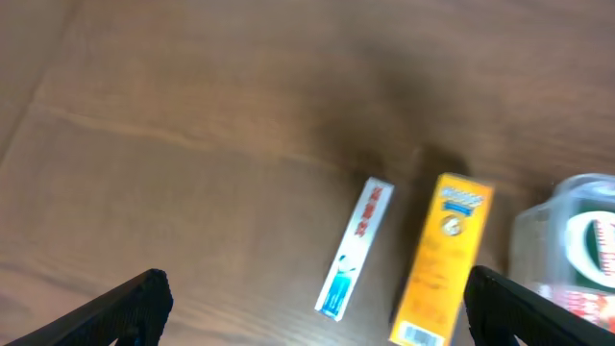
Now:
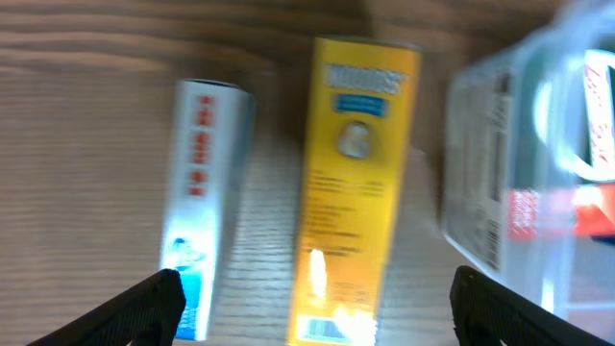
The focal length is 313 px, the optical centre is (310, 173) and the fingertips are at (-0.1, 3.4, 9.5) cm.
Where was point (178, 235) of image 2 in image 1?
[344, 253]
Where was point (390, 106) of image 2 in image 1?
[474, 211]
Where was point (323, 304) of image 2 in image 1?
[417, 317]
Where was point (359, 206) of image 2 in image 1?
[449, 261]
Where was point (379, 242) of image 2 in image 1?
[458, 285]
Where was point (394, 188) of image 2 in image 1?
[471, 256]
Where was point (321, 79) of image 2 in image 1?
[439, 192]
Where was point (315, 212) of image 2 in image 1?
[422, 259]
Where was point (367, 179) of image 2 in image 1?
[455, 247]
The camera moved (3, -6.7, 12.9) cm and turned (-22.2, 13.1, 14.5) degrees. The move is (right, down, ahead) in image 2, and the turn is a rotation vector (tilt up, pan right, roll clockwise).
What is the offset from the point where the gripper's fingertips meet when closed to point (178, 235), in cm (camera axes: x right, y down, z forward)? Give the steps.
Same point in image 1: (344, 253)
Lens distortion: small
Corrected for the turn = (344, 253) rotated by (22.2, -13.1, -14.5) degrees = (275, 129)
Shift in y = 129 − 235 = -106 px
Pixels from centre = 129 − 173 = -44 px
Depth = (focal length × move down − pixels from centre × move ahead) / shift = (313 × (-6.7) − (-44) × 12.9) / (-106) = (-2097.1 − (-567.6)) / (-106) = -1529.5 / (-106) = 14.4 cm
Right of the camera = (x − centre x) × depth / focal length = (178 − 310) × 14.4 / 313 = -6.1 cm
Down from the camera = (y − centre y) × depth / focal length = (235 − 173) × 14.4 / 313 = 2.9 cm
From the fingertips = (right, down, depth) − fingertips = (-6.1, 2.9, 14.4) − (-0.1, 3.4, 9.5) = (-6.0, -0.5, 4.9) cm
Between the fingers? no
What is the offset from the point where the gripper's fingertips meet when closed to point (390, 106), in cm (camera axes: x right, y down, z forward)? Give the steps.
Same point in image 1: (474, 211)
Lens distortion: small
Corrected for the turn = (474, 211) rotated by (22.2, -13.1, -14.5) degrees = (386, 58)
Shift in y = 58 − 106 = -48 px
Pixels from centre = 58 − 173 = -115 px
Depth = (focal length × move down − pixels from centre × move ahead) / shift = (313 × (-6.7) − (-115) × 12.9) / (-48) = (-2097.1 − (-1483.5)) / (-48) = -613.6 / (-48) = 12.8 cm
Right of the camera = (x − centre x) × depth / focal length = (390 − 310) × 12.8 / 313 = 3.3 cm
Down from the camera = (y − centre y) × depth / focal length = (106 − 173) × 12.8 / 313 = -2.7 cm
From the fingertips = (right, down, depth) − fingertips = (3.3, -2.7, 12.8) − (-0.1, 3.4, 9.5) = (3.4, -6.1, 3.3) cm
Between the fingers? no
